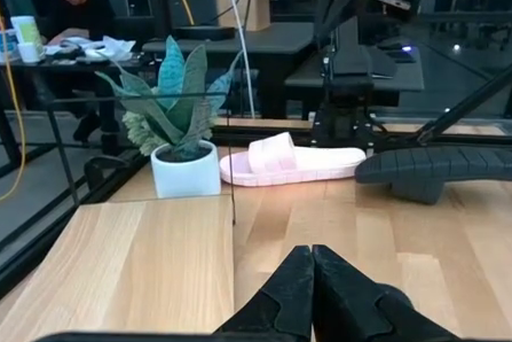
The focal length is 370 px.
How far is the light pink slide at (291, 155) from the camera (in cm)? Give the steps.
True span ~ 7.5 cm
Edge pixels: (290, 137), (294, 181)
Span in the image = sqrt((294 - 290)**2 + (181 - 137)**2) = 44 px
Depth = focal length * true span / span in the image = 370 * 7.5 / 44 = 63.1 cm
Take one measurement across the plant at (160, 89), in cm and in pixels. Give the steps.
True span ~ 17.9 cm
Edge pixels: (144, 154), (173, 41)
Span in the image = sqrt((173 - 144)**2 + (154 - 41)**2) = 117 px
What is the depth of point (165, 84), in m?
0.53
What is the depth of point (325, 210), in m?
0.54
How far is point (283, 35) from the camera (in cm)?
124.2
